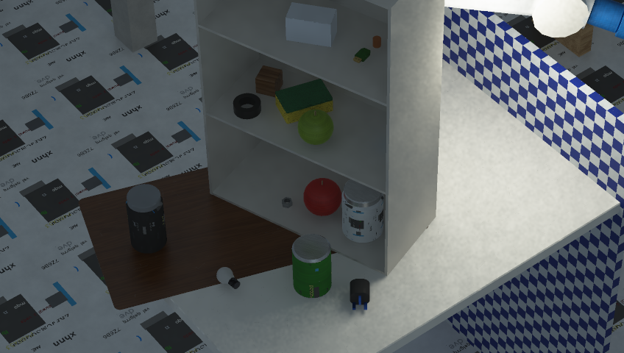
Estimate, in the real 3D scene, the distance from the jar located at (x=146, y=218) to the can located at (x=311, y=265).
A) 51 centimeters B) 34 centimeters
B)

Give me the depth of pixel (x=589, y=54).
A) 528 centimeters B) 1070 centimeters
A)

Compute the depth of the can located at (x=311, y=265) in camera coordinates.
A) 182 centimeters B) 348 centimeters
B)

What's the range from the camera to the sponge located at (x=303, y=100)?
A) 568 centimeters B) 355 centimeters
B)

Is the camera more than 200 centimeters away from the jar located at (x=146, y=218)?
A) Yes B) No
A)

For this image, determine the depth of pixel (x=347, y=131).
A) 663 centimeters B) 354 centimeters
B)

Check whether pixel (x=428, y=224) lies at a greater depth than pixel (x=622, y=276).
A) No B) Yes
A)

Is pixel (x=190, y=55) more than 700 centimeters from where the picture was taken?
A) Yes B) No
B)

